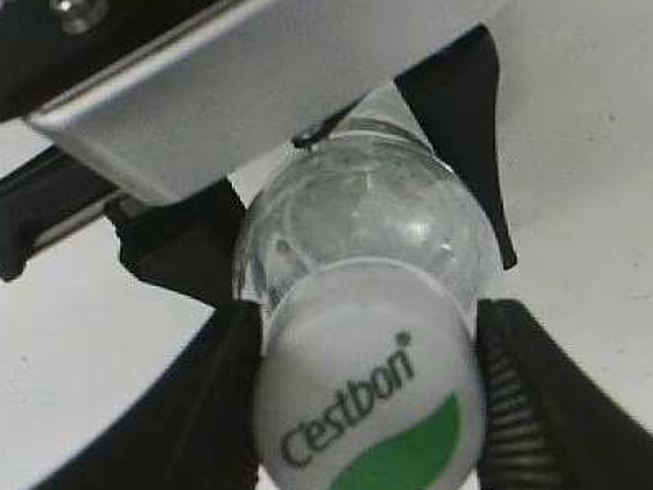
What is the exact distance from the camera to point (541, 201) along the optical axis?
0.891 ft

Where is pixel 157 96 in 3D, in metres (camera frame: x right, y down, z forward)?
(-0.020, -0.018, 0.098)

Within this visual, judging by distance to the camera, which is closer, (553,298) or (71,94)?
(71,94)

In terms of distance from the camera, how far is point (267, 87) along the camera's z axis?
0.101 meters

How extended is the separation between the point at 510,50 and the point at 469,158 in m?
0.092

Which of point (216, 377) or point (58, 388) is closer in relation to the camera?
point (216, 377)

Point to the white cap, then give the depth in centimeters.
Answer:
(362, 423), 9.9 centimeters

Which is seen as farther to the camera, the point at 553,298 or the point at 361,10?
the point at 553,298

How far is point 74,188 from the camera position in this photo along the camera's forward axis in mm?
187

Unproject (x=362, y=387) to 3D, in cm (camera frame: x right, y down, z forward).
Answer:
(0.4, 1.7, 9.8)

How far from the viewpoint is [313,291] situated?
0.104 metres

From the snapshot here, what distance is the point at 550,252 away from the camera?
0.902 feet

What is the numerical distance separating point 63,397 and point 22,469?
31mm

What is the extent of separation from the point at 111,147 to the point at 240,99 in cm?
1.7

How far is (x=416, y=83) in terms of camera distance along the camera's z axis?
174 mm

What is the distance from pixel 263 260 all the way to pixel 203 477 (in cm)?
6.8

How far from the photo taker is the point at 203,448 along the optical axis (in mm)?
85

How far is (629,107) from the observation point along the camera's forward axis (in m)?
0.263
